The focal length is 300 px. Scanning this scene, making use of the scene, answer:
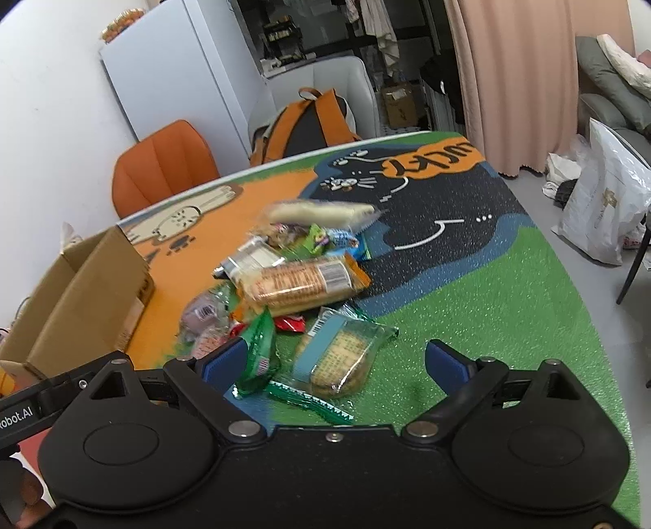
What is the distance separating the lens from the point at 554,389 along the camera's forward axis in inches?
2.84

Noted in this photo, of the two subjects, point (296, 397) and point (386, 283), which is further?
point (386, 283)

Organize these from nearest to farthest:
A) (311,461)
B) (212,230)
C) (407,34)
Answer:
(311,461)
(212,230)
(407,34)

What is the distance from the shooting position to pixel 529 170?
1.564 m

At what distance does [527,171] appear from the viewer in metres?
1.564

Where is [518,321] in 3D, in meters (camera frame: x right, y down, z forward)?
(0.129, 0.037, 0.182)

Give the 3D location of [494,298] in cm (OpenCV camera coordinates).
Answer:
(12.0, 2.2, 20.4)

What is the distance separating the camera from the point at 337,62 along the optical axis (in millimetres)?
794

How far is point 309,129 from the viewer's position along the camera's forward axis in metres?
0.787

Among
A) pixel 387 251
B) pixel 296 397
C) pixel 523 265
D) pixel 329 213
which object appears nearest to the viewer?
pixel 296 397

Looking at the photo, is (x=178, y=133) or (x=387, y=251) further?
(x=178, y=133)

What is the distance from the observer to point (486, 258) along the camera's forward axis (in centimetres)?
23.5

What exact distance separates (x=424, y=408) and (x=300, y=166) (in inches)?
17.89

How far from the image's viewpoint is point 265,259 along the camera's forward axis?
0.274 metres

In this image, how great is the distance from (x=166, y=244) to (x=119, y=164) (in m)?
0.931

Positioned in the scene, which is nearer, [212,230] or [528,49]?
[212,230]

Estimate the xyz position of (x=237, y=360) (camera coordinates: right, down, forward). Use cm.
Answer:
(-4.0, 3.8, 11.9)

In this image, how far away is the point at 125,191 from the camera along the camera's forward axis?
3.303 feet

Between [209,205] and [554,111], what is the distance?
6.101 feet

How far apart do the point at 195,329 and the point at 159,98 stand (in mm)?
1226

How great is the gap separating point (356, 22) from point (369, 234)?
264.1cm

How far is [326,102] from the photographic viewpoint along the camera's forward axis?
767 mm

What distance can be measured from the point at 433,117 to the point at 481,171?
5.160 feet
